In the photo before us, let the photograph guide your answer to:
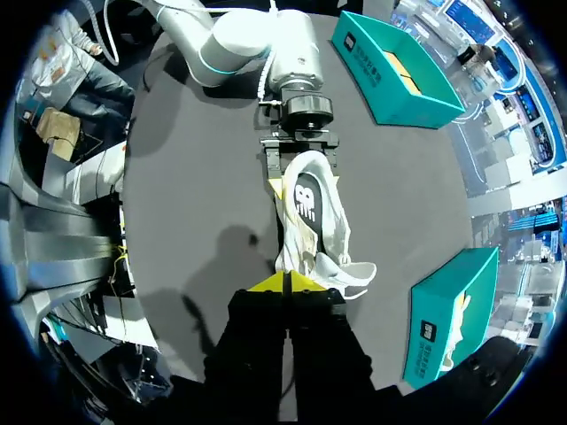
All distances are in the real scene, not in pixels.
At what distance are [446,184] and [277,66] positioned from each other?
1.789ft

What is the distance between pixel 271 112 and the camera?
36.8cm

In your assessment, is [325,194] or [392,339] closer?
[325,194]

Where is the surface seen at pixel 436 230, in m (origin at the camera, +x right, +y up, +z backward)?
(0.397, -0.070, -0.383)

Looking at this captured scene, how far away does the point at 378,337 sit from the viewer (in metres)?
0.321

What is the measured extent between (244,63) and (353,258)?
42.5 cm

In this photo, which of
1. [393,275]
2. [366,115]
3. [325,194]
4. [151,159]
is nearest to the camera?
[325,194]

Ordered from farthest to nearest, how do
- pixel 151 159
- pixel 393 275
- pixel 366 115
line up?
pixel 366 115 → pixel 393 275 → pixel 151 159

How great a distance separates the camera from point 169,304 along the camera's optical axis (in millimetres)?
280

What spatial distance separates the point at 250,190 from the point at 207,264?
15.6 cm

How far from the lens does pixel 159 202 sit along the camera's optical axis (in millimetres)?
308

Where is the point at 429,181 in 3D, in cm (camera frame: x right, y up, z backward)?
(38.5, 6.1, -40.3)

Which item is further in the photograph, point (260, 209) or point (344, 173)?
point (344, 173)

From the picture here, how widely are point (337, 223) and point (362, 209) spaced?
11.6 cm

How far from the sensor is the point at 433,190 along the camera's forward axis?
40.1 cm

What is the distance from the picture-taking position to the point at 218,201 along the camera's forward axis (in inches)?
12.84

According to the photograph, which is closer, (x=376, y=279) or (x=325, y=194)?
(x=325, y=194)

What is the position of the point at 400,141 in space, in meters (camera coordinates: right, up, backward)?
(0.296, 0.165, -0.408)

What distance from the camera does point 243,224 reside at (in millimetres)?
326

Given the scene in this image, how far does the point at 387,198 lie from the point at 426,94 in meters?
0.456

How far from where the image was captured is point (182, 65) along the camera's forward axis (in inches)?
14.23

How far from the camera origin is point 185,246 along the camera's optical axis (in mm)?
305

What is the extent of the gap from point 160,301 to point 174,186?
0.777 feet
